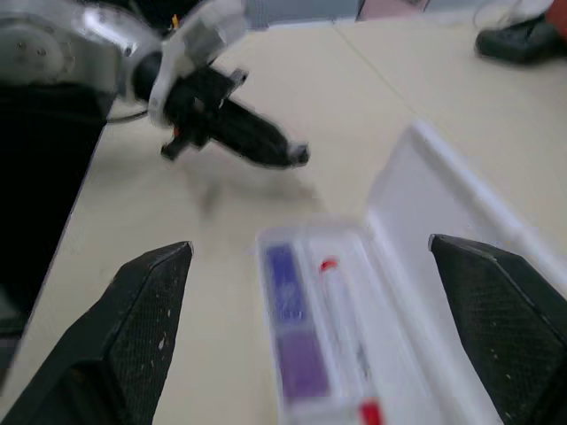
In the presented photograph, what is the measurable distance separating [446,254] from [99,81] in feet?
0.92

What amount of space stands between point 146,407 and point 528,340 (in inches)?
2.89

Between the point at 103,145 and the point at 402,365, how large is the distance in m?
0.37

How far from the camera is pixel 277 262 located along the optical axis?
27.3 cm

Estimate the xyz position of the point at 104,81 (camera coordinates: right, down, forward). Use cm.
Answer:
(-13.6, -10.2, 27.0)

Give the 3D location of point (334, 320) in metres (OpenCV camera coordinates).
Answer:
(0.038, 0.073, 0.238)

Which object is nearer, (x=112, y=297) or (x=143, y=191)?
(x=112, y=297)

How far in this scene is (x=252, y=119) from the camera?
278 mm

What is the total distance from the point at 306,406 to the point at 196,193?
20.9 centimetres

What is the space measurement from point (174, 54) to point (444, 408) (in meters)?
0.27

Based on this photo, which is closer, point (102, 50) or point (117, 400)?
point (117, 400)

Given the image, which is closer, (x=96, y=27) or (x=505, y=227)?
(x=505, y=227)

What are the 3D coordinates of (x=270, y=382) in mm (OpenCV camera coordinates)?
(-5, 102, 210)

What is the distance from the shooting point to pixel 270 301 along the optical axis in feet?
0.82

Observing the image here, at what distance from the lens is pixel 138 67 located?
265 mm

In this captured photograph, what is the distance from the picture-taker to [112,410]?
61mm

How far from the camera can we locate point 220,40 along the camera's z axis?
0.23 m

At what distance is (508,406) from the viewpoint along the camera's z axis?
2.71 inches

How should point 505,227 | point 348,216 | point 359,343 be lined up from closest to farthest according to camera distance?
point 505,227 < point 359,343 < point 348,216

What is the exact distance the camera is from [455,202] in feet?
0.63

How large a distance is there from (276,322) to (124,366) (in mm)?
184

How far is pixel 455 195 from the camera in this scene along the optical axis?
19.2cm

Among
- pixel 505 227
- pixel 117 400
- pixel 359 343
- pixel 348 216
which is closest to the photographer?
pixel 117 400
